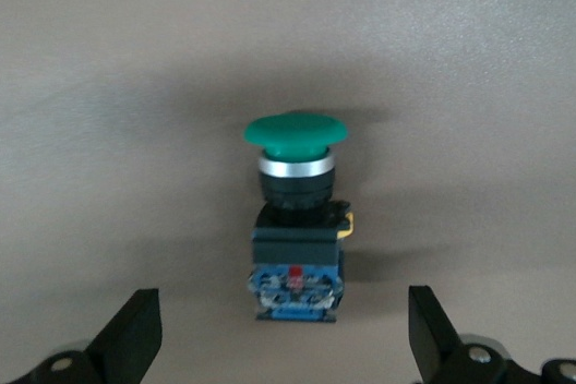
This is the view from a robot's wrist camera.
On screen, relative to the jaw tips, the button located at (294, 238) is higher.
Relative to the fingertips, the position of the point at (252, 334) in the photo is lower.
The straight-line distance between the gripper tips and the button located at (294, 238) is 2.6 cm.
